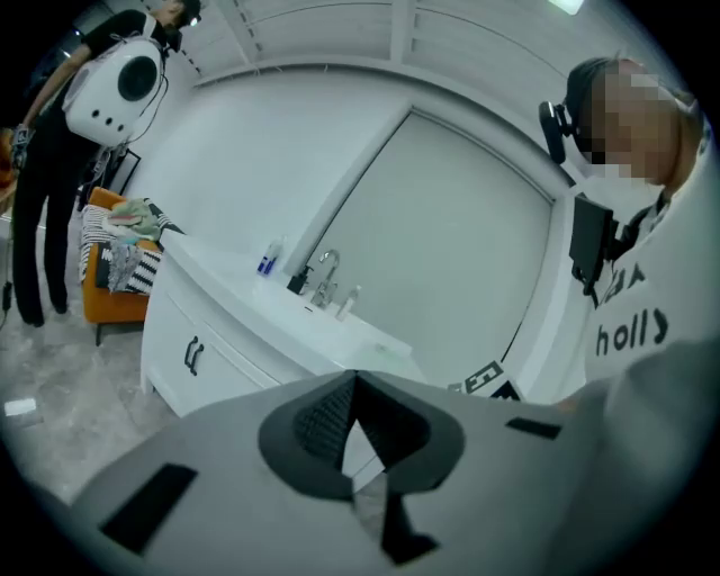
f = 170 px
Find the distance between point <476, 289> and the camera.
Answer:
about 100.0 centimetres
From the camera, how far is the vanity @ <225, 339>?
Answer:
about 37.0 centimetres
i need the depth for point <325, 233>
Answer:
about 105.3 centimetres
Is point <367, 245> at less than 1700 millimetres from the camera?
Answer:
yes
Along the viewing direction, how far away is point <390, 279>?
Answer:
about 102.7 centimetres
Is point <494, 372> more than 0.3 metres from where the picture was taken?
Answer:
no
